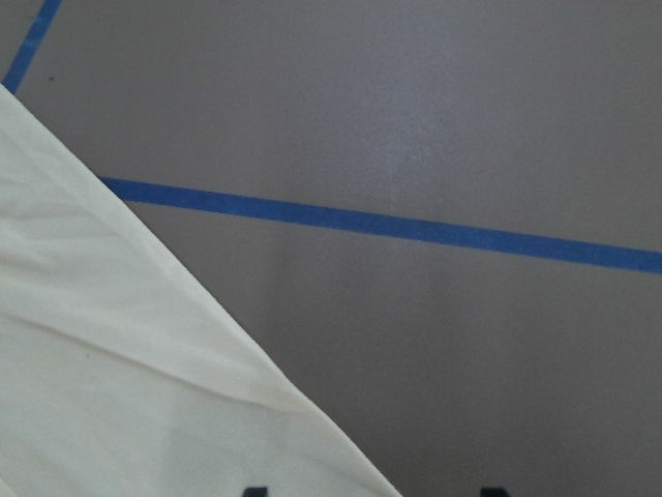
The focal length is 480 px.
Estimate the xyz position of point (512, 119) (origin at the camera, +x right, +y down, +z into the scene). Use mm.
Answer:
(87, -62, 231)

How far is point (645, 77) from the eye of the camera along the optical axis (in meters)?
0.238

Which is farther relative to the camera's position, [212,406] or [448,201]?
[448,201]

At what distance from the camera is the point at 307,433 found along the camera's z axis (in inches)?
7.15

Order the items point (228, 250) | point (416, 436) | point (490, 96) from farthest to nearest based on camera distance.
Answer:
1. point (490, 96)
2. point (228, 250)
3. point (416, 436)

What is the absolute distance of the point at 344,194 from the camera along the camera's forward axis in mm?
220

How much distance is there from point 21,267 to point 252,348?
0.111 metres

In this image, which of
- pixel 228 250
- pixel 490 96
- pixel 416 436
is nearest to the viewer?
pixel 416 436

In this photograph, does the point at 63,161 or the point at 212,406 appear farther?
the point at 63,161

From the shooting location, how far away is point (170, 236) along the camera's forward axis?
8.45 inches

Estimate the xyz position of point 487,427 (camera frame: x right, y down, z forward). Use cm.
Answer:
(6.0, 6.9, 18.4)

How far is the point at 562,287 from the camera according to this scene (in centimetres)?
20.2

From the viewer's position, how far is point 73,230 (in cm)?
21.4

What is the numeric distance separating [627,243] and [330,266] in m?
0.130

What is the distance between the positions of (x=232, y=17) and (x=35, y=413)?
21.2cm

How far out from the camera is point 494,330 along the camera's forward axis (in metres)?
0.196

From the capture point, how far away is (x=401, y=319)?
199 mm

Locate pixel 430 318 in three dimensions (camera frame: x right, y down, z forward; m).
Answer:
(0.041, 0.030, 0.199)

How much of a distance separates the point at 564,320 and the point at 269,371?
0.401 ft

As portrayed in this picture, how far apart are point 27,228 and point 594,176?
0.260 metres

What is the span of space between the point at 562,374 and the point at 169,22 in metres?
0.258

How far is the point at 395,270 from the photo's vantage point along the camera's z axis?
206 mm

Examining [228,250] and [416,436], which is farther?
[228,250]
